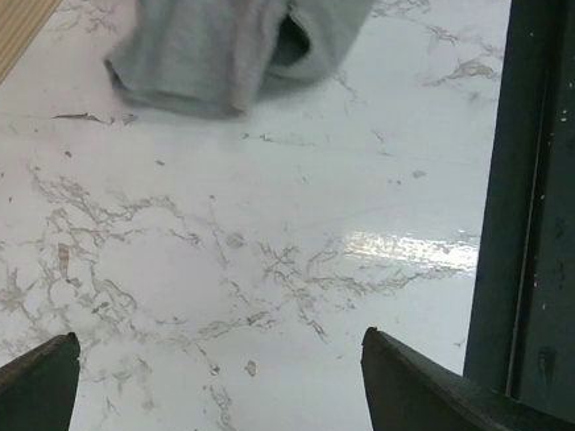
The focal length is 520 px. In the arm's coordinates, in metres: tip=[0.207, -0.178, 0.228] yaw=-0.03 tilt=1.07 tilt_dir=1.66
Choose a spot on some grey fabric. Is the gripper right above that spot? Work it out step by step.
Grey fabric: pixel (227, 32)
Spot straight below the gripper: (290, 363)
Error right in the image ~ -0.033 m
Error up in the image ~ 0.226 m
Image right, in the arm's axes = (cos(yaw), sin(yaw)) = (cos(-0.03), sin(-0.03)) = (1.000, -0.030)
Image up, in the arm's axes = (-sin(yaw), cos(yaw)) = (0.030, 1.000)
Move = error right * image right + error up * image up = -0.033 * (1.000, -0.030) + 0.226 * (0.030, 1.000) = (-0.026, 0.227) m
Goal = tip + move = (0.207, -0.178) + (-0.026, 0.227) = (0.181, 0.049) m
Distance to move = sqrt((-0.026)**2 + 0.227**2) = 0.228 m
Lined up (within 0.02 m)? 0.228 >= 0.02, so no
